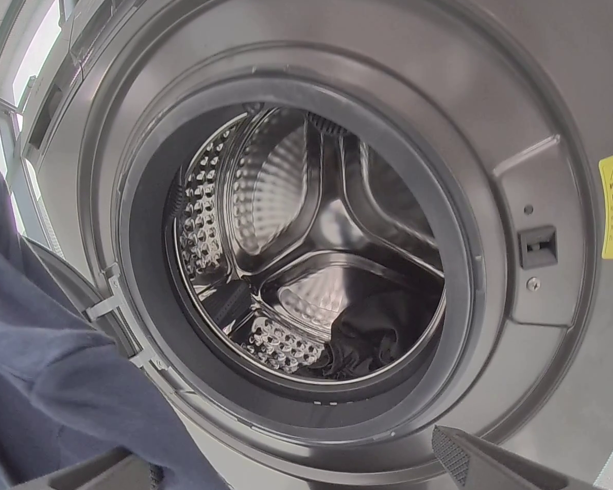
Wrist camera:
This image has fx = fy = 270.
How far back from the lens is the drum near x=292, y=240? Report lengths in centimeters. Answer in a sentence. The camera sees the drum near x=292, y=240 at a depth of 49.8cm.
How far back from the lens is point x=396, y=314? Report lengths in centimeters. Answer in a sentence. The camera sees point x=396, y=314 at a depth of 31.5cm.
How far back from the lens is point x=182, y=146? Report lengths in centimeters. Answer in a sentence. The camera sees point x=182, y=146 at a depth of 20.9cm.
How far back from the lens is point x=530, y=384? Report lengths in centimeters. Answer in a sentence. The camera sees point x=530, y=384 at a depth of 13.2cm.
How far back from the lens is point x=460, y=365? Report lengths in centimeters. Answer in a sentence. The camera sees point x=460, y=365 at a depth of 14.8cm.
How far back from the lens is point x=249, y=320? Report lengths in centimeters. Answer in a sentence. The camera sees point x=249, y=320 at a depth of 52.9cm.
